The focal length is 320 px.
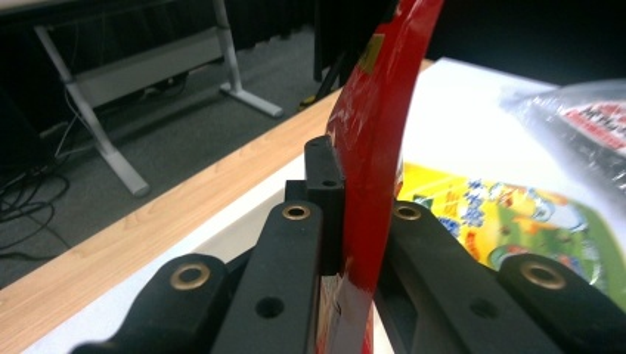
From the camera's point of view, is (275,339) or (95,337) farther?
(95,337)

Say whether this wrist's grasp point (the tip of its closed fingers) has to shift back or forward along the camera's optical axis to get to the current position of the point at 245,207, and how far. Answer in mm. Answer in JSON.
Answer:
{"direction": "forward", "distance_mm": 234}

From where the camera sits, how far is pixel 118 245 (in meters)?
0.332

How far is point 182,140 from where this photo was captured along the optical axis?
1.546 meters

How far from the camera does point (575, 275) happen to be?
0.195 feet

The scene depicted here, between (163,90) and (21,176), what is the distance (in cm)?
88.4

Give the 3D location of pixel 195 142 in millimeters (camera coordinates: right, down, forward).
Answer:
(-564, -168, 1536)

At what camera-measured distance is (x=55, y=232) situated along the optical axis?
45.50 inches

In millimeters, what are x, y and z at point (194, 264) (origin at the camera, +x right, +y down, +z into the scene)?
(-24, 17, 64)

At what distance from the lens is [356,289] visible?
7.8 cm

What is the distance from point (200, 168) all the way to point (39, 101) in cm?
73.6

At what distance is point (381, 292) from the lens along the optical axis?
0.078m

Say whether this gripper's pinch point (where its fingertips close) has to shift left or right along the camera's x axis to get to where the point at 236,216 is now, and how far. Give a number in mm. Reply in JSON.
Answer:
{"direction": "left", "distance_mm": 84}

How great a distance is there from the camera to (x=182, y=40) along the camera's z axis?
1.559 meters

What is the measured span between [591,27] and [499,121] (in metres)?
0.230

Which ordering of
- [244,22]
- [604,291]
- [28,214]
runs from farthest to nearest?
[244,22]
[28,214]
[604,291]

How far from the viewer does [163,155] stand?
146.1 centimetres

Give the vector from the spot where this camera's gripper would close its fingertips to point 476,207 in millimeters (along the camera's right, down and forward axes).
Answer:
(150, 33, 196)

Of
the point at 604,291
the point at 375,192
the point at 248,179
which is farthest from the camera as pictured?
the point at 248,179

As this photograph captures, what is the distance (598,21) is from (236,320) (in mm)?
665

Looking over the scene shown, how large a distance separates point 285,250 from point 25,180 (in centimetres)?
177.3

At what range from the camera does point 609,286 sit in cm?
23.9

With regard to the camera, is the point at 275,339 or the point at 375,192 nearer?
the point at 275,339

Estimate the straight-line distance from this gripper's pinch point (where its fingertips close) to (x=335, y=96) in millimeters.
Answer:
465

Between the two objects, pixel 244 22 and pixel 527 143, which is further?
pixel 244 22

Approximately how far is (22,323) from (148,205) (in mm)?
147

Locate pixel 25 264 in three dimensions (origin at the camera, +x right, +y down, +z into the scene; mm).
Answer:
(-957, 292, 1060)
